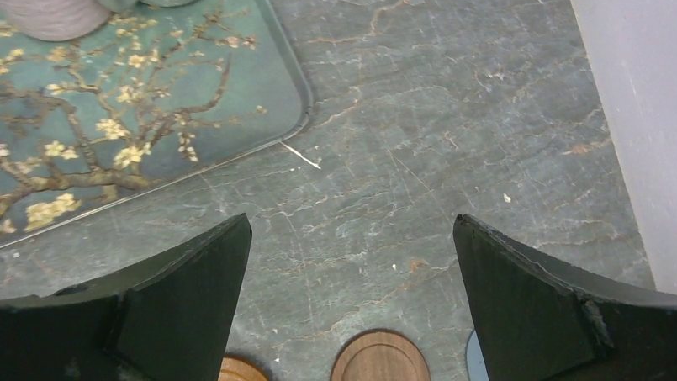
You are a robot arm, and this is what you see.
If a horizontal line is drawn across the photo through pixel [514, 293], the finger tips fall above it.
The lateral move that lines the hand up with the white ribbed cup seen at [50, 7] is 276 mm to the left.
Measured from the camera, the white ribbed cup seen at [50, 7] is 329 mm away.
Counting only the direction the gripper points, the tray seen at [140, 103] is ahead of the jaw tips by 204 mm.
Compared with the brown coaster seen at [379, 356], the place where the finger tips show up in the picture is higher.
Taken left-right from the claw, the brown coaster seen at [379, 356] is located 24 mm to the right.
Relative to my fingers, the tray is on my left.
